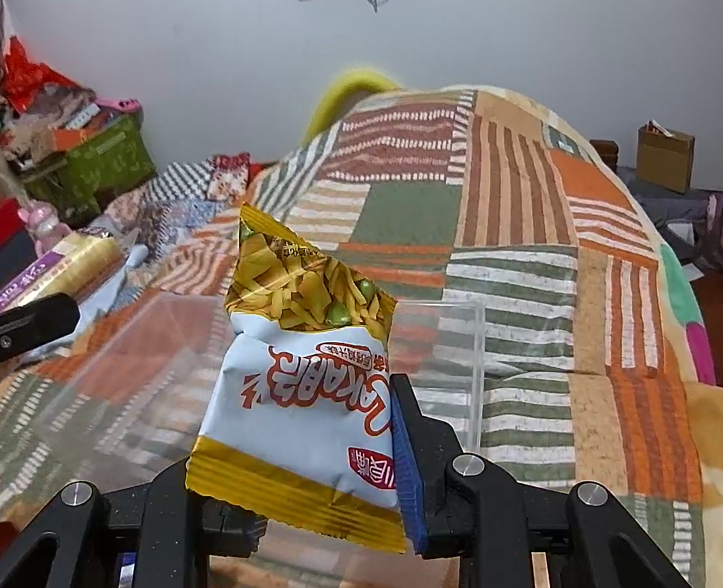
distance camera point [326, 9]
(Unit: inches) 47.5
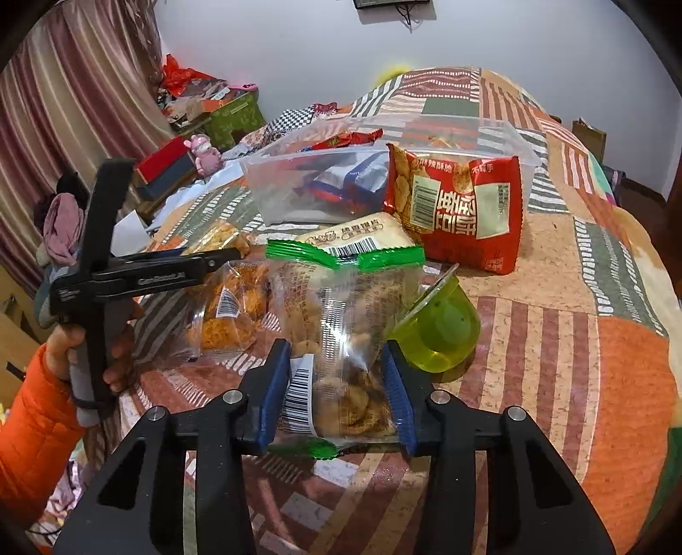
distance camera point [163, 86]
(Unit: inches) 49.5
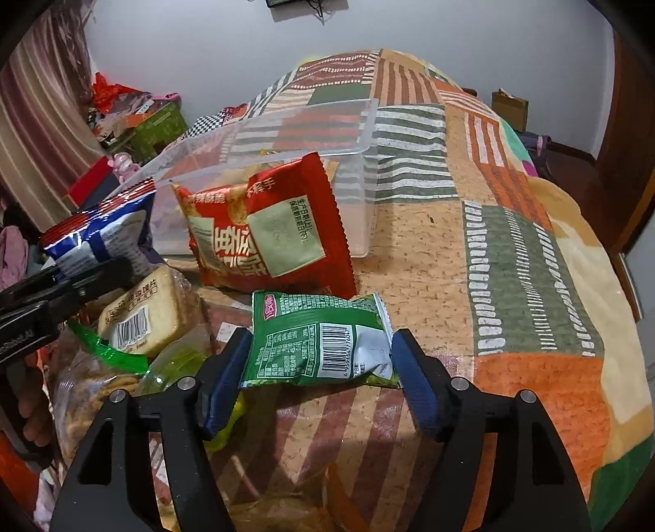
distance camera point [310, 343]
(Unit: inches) 4.1
